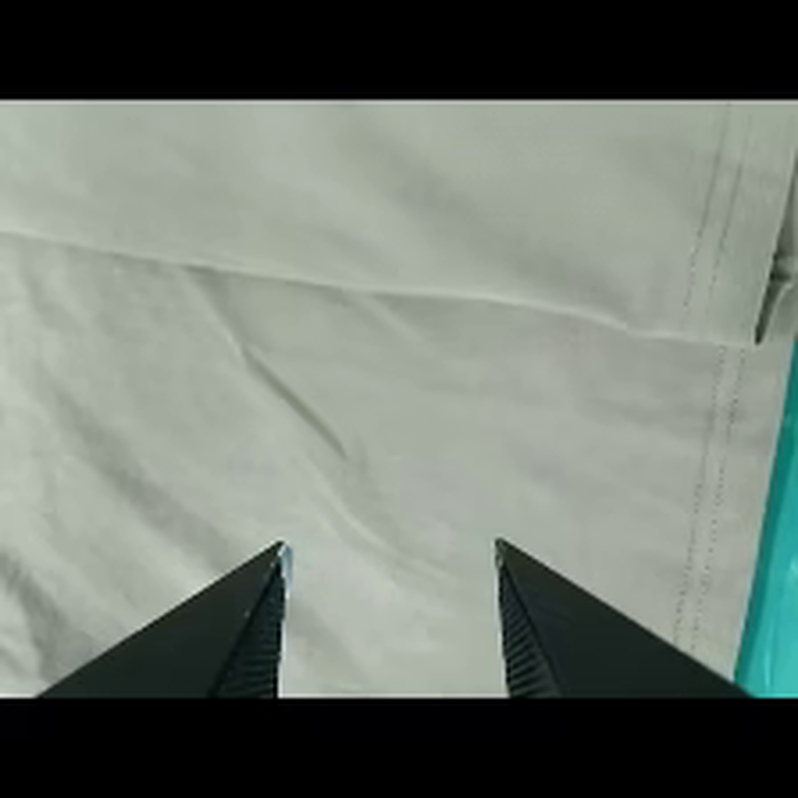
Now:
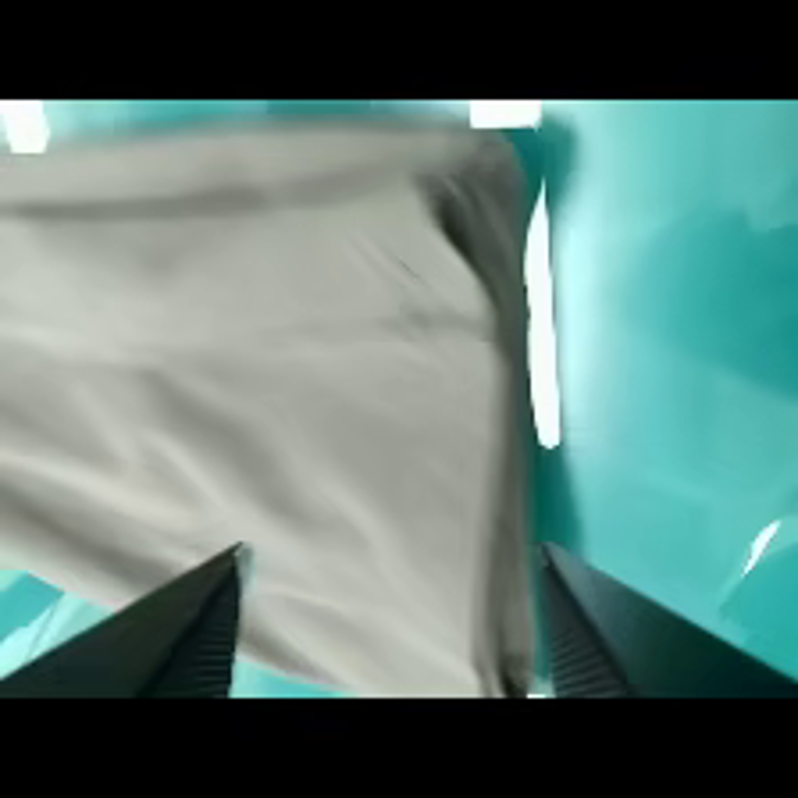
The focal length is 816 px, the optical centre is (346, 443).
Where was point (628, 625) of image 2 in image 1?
on the gripper
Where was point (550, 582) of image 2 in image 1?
on the gripper
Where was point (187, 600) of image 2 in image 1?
on the gripper
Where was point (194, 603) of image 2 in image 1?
on the gripper
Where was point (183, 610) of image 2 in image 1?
on the gripper
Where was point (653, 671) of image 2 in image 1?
on the gripper
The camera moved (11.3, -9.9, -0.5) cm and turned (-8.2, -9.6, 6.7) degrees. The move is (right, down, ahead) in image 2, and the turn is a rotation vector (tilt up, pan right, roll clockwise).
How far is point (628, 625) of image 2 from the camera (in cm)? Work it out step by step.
Same point in image 1: it moves with the camera, so can't triangulate
Depth ~ 12.3 cm
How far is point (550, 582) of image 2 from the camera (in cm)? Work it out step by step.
Same point in image 1: it moves with the camera, so can't triangulate
Depth ~ 15.1 cm
